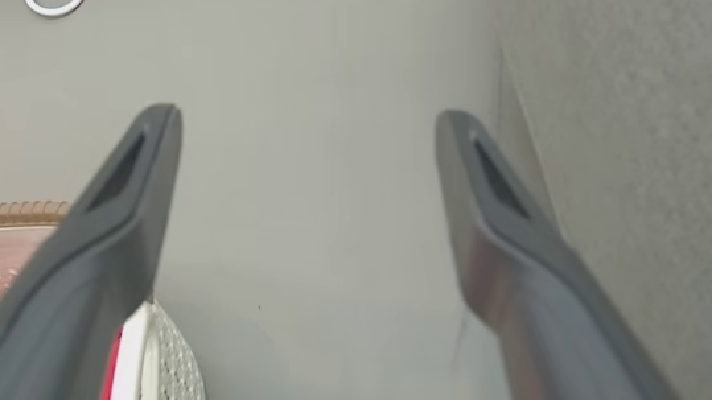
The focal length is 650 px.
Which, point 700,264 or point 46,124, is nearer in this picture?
point 700,264

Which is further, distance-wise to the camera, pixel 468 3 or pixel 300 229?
pixel 468 3

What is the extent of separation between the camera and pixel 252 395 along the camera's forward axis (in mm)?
412

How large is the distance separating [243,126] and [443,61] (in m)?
0.169

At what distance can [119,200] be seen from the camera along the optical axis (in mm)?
84

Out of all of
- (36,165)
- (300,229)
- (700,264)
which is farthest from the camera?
(36,165)

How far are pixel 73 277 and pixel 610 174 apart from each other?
174 millimetres

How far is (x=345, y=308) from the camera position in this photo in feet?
1.407

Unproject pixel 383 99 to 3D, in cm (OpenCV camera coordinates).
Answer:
(2.1, -7.9, 50.3)

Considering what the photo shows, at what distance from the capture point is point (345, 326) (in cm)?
42.3

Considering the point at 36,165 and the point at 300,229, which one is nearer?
the point at 300,229

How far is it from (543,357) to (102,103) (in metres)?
0.548

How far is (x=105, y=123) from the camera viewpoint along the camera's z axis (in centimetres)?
53.8

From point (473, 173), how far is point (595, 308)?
0.082 feet

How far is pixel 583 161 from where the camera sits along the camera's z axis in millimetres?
233

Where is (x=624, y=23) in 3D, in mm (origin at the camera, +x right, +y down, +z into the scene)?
(73, -48, 175)

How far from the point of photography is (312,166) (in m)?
0.483

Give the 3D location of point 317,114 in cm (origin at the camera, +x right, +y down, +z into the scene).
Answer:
(-3.1, -6.8, 50.8)

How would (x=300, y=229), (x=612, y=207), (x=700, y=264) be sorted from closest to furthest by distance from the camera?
(x=700, y=264)
(x=612, y=207)
(x=300, y=229)

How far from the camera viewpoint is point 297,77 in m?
0.529

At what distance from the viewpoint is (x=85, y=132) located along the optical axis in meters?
0.537

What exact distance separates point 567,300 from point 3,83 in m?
0.636

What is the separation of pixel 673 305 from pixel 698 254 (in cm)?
2.5
